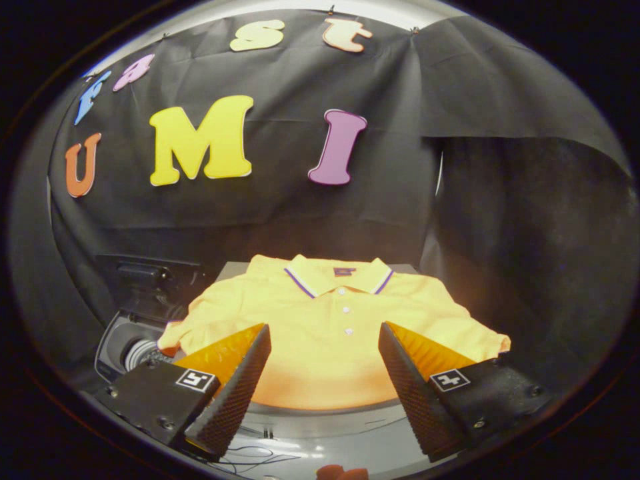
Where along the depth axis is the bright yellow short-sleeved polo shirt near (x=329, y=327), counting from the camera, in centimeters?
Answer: Approximately 22.9 cm.
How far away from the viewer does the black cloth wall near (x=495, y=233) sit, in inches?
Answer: Approximately 16.3 in.
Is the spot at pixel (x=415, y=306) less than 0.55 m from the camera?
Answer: Yes.
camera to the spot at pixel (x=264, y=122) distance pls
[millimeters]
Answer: Approximately 541 mm.
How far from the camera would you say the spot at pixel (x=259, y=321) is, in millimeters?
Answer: Approximately 225 mm.
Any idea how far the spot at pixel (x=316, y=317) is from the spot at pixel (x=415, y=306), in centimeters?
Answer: Approximately 13.1 cm.
